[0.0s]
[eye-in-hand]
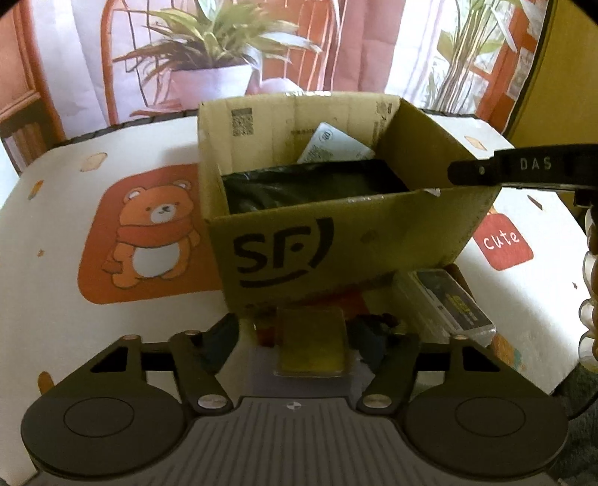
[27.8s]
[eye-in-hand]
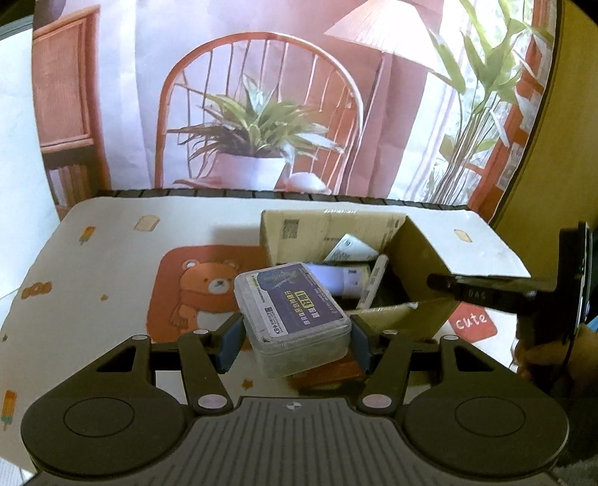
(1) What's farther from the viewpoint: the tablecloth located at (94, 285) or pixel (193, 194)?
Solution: Pixel (193, 194).
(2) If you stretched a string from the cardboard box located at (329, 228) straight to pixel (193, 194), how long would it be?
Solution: Around 313 millimetres.
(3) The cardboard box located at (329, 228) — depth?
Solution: Around 345 millimetres.
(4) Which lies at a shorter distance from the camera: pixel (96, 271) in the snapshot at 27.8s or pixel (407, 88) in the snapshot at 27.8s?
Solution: Pixel (96, 271) in the snapshot at 27.8s.
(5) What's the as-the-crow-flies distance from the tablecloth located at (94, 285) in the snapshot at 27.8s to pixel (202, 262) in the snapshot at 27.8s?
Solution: Around 163 millimetres.
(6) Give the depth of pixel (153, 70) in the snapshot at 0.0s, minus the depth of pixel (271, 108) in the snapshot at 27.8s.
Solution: -115 millimetres.
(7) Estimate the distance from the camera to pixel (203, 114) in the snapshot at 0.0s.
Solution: Around 191 millimetres.
